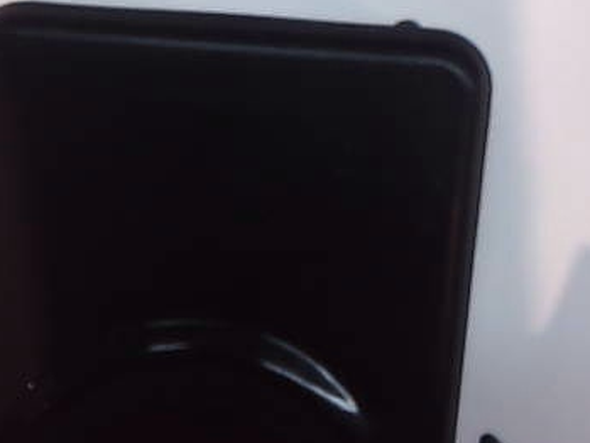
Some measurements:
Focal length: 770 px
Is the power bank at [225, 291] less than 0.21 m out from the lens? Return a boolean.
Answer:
True
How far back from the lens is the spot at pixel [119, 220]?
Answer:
About 0.100 m.
